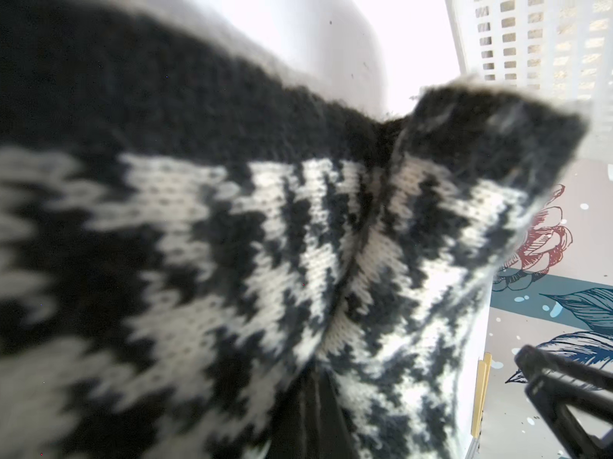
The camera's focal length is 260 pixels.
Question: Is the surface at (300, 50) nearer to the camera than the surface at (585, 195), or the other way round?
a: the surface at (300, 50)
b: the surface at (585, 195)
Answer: a

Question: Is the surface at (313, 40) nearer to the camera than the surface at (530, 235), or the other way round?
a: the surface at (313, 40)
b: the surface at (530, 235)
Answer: a

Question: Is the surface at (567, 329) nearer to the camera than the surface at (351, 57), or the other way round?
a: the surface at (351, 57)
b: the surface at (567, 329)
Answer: a

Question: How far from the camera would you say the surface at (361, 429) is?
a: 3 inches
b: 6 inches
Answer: a

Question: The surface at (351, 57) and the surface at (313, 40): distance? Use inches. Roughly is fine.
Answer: 1 inch.

